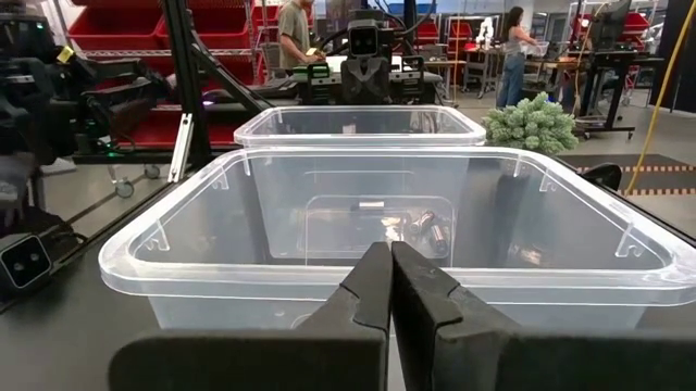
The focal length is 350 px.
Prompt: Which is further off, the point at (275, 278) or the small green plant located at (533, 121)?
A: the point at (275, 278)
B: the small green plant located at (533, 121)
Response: B: the small green plant located at (533, 121)

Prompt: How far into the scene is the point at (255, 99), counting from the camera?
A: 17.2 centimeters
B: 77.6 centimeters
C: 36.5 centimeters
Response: B: 77.6 centimeters

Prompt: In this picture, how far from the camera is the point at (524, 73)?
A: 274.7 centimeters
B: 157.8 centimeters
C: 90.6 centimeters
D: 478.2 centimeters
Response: D: 478.2 centimeters

